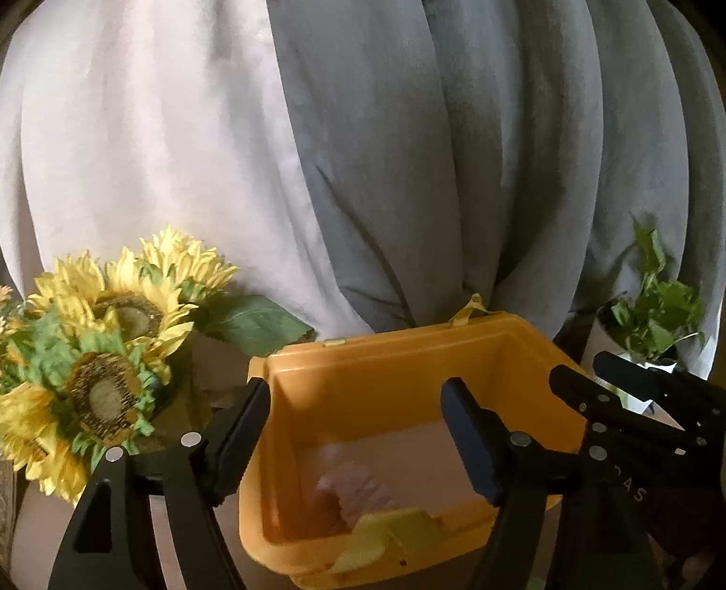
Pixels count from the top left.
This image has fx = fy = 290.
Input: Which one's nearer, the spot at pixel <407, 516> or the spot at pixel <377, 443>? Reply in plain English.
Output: The spot at pixel <407, 516> and the spot at pixel <377, 443> differ in depth, and the closer of them is the spot at pixel <407, 516>.
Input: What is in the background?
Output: Light and dark grey curtains hang behind the objects.
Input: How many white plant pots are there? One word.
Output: One
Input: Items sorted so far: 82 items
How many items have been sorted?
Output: 82 items
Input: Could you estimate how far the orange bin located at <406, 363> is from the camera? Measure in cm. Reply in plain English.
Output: From the viewpoint of this photo, the orange bin located at <406, 363> is 27.5 centimeters away.
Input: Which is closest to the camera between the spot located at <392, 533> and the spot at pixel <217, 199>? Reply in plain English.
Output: Of the spot located at <392, 533> and the spot at pixel <217, 199>, the shallower in depth is the spot located at <392, 533>.
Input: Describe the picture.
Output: Black gripper fingers reach toward an orange bin holding a pale pinkish item, with sunflowers on the left, a potted green plant on the right and grey curtains behind.
